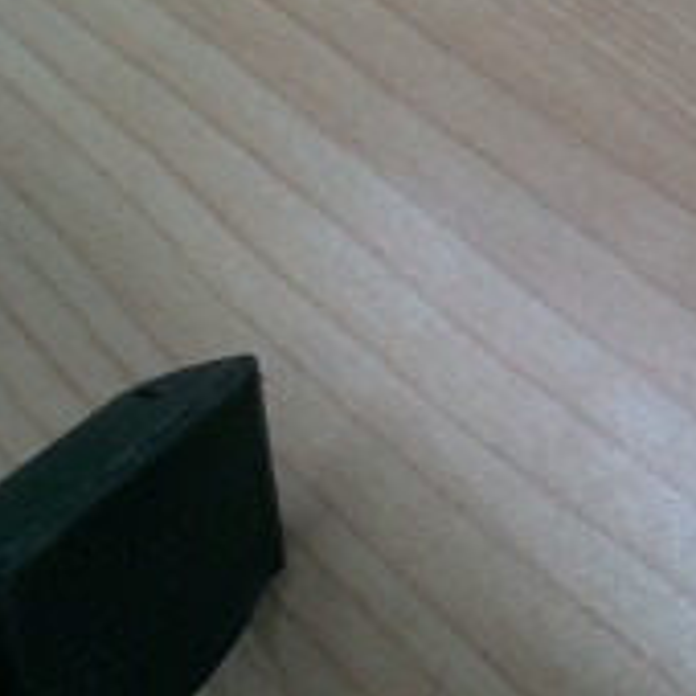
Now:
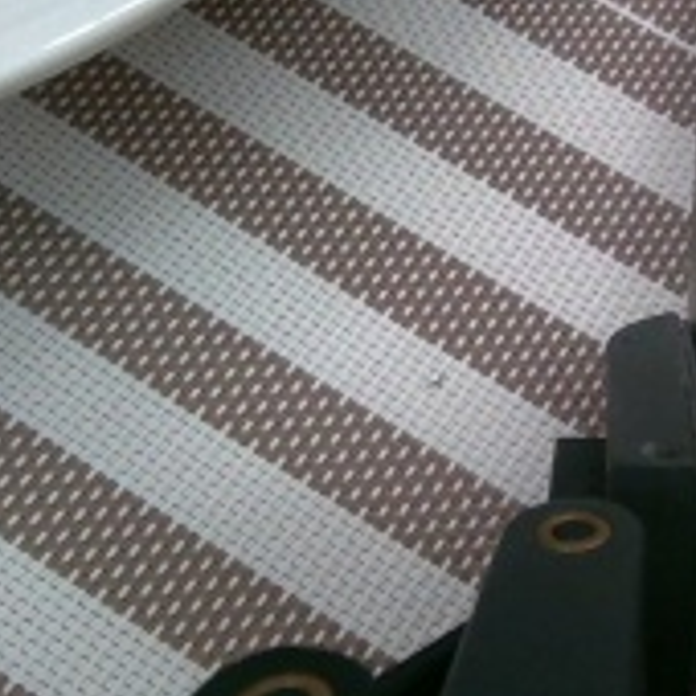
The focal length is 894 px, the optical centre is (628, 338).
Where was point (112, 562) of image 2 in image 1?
out of view
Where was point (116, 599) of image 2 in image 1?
out of view
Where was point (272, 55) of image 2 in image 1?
out of view
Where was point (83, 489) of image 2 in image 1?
out of view
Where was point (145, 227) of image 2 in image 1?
out of view
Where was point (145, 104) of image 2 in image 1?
out of view
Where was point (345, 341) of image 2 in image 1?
out of view
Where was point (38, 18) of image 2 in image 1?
out of view
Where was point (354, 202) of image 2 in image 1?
out of view
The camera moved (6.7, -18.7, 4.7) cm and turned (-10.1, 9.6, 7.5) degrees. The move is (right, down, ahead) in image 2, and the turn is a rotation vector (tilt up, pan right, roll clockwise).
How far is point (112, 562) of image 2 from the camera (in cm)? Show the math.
Match in image 1: out of view, so can't triangulate
Estimated depth ~ 10.3 cm
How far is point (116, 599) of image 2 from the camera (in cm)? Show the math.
Match in image 1: out of view, so can't triangulate
Estimated depth ~ 10.2 cm
